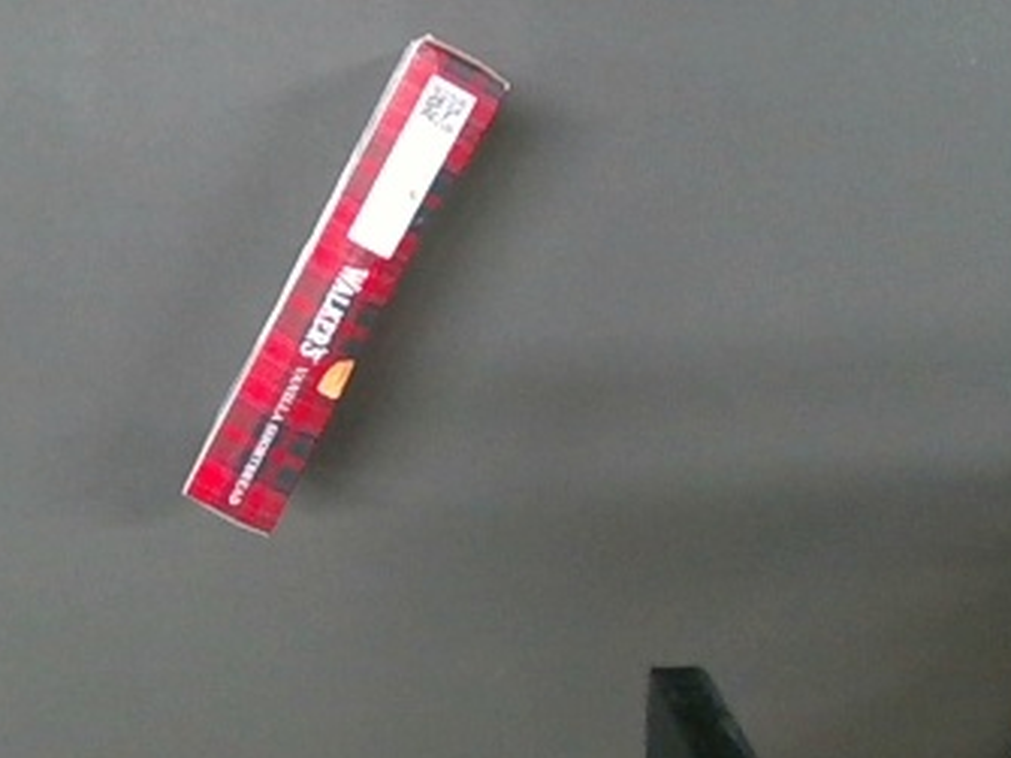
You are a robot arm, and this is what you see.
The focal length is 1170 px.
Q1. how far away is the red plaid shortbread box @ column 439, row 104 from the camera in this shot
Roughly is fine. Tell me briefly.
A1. 46 cm from the camera.

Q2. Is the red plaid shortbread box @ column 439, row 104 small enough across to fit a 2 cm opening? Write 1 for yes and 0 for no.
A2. 0

